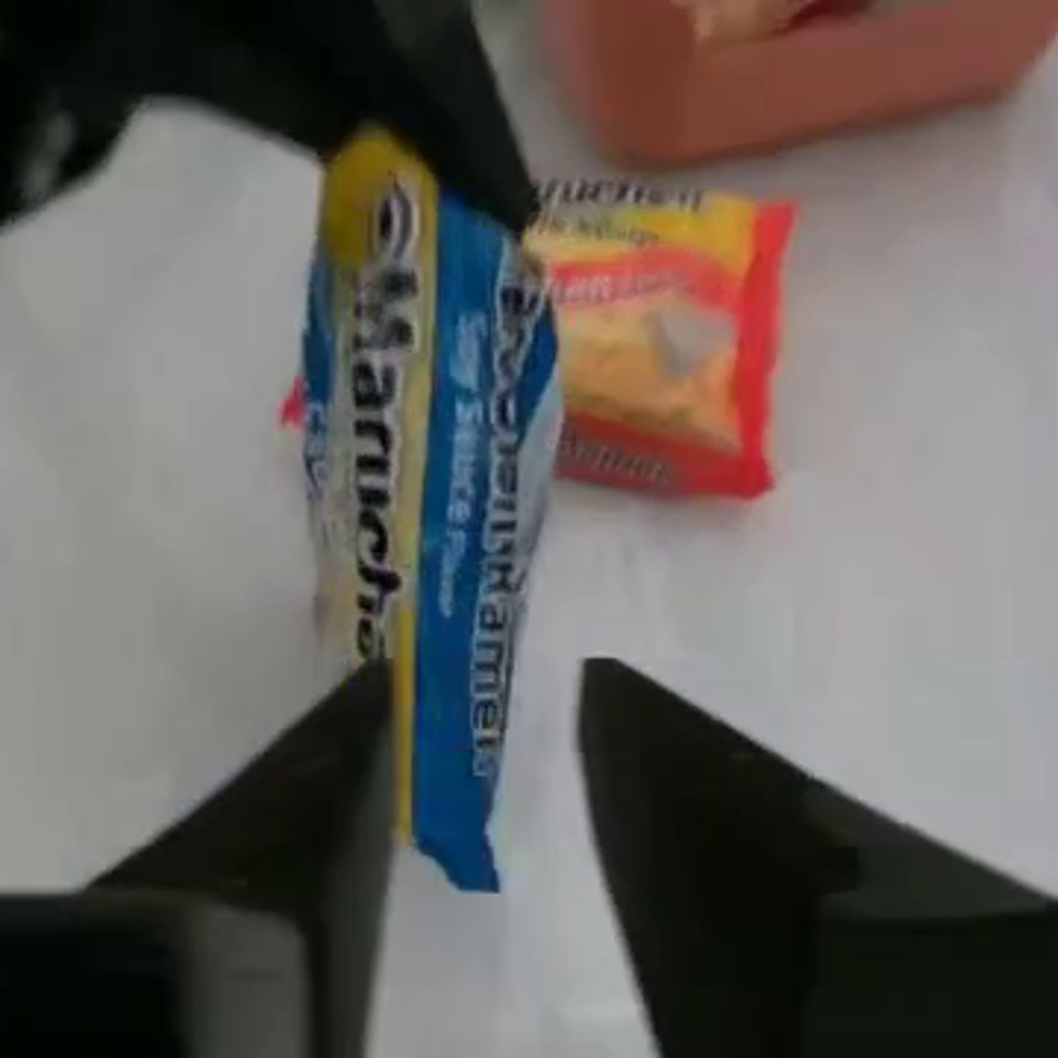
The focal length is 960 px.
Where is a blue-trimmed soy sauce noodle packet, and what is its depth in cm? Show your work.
Pixel: (430, 339)
Edges: (432, 171), (432, 856)
Size in the image = 856 - 171 = 685 px
Physical size ≈ 11.8 cm
Depth = focal length × physical size / size in the image = 960 × 11.8 / 685 = 16.5 cm
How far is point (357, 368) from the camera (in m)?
0.166
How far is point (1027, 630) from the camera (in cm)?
25.3
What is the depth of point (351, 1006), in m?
0.072
